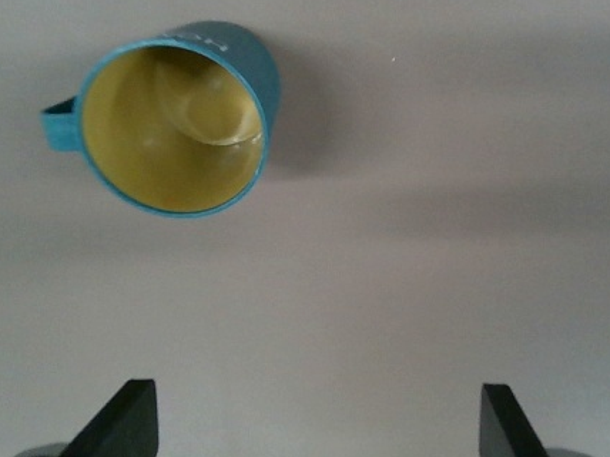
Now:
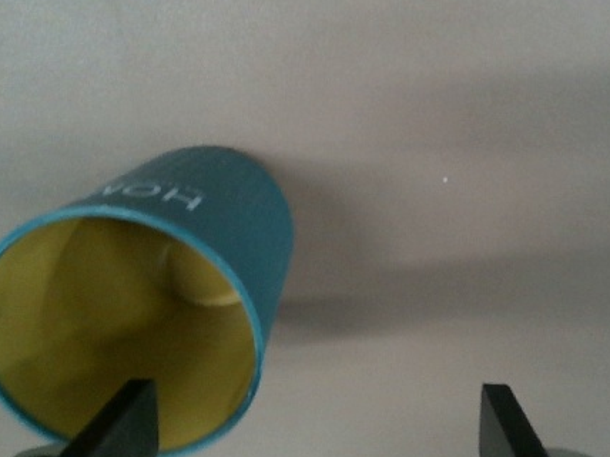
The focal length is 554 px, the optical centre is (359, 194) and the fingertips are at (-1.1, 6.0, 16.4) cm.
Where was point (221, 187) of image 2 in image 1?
[236, 44]
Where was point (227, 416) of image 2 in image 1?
[235, 192]
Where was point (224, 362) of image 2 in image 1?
[228, 174]
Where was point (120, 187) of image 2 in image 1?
[173, 34]
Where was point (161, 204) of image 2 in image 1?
[205, 45]
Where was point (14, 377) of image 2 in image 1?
[103, 162]
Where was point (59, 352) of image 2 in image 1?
[123, 155]
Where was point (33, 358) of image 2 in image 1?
[110, 153]
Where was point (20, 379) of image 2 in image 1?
[105, 165]
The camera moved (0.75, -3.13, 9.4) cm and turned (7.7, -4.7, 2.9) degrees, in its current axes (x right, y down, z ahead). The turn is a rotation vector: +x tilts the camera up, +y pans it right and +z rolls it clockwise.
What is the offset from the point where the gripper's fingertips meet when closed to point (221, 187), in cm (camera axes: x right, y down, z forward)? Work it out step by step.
Same point in image 1: (236, 44)
Lens distortion: small
With the camera's turn undone = (236, 44) rotated by (-7.7, 4.7, -2.9) degrees = (280, 128)
Disparity in x = 280 - 221 = 59 px
Pixels from centre = 280 - 359 = -79 px
Depth = (focal length * move right - pixels from centre * move ahead) / disparity = (554 * 0.75 - (-79) * 9.4) / 59 = (415.5 - (-742.6)) / 59 = 1158.1 / 59 = 19.6 cm
Right of the camera = (x - centre x) * depth / focal length = (221 - 359) * 19.6 / 554 = -4.9 cm
Down from the camera = (y - centre y) * depth / focal length = (187 - 194) * 19.6 / 554 = -0.2 cm
Offset = (right, down, depth) - fingertips = (-4.9, -0.2, 19.6) - (-1.1, 6.0, 16.4) = (-3.8, -6.2, 3.2) cm
Between the fingers? no
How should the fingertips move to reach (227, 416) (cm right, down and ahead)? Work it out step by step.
Same point in image 1: (235, 192)
Lens distortion: small
With the camera's turn undone = (235, 192) rotated by (-7.7, 4.7, -2.9) degrees = (283, 271)
Disparity in y = 271 - 416 = -145 px
Pixels from centre = 271 - 194 = 77 px
Depth = (focal length * move down - pixels from centre * move ahead) / disparity = (554 * (-3.13) - 77 * 9.4) / (-145) = (-1734.02 - 723.8) / (-145) = -2457.82 / (-145) = 17.0 cm
Right of the camera = (x - centre x) * depth / focal length = (227 - 359) * 17.0 / 554 = -4.1 cm
Down from the camera = (y - centre y) * depth / focal length = (416 - 194) * 17.0 / 554 = 6.8 cm
Offset = (right, down, depth) - fingertips = (-4.1, 6.8, 17.0) - (-1.1, 6.0, 16.4) = (-3.0, 0.8, 0.6) cm
Between the fingers? maybe
